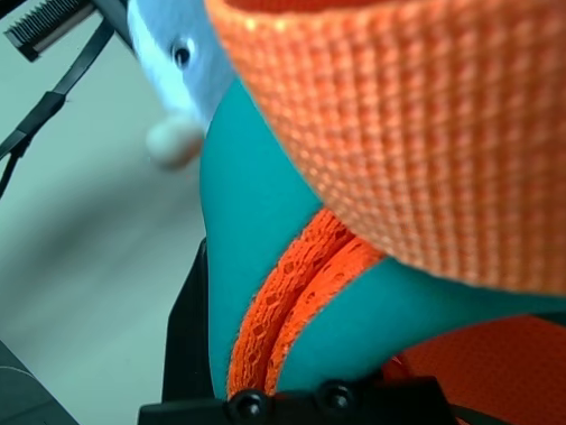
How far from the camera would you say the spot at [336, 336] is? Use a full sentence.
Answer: From the lens, the spot at [336, 336] is about 69 millimeters away.
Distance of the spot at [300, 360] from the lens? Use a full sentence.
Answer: The distance from the camera to the spot at [300, 360] is 71 millimeters.
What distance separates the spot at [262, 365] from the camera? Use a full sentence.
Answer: The scene depth at the spot at [262, 365] is 75 millimeters.
